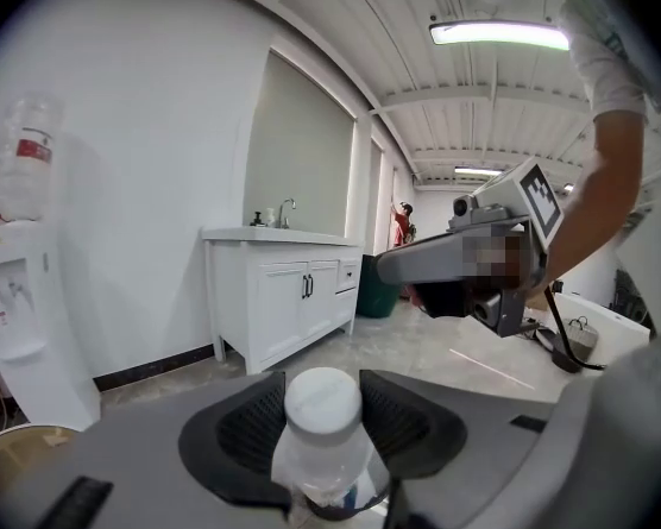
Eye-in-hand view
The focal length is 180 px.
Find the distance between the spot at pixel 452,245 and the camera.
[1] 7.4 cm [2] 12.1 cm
[2] 12.1 cm
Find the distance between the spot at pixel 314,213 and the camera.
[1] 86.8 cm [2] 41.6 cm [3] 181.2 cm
[3] 181.2 cm
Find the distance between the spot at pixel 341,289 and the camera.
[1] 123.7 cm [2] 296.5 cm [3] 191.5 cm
[1] 123.7 cm
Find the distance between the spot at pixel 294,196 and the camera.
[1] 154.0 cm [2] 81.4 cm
[1] 154.0 cm
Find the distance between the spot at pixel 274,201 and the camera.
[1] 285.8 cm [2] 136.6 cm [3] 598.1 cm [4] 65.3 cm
[2] 136.6 cm
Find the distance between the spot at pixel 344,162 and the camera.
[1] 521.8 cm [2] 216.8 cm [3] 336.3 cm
[2] 216.8 cm
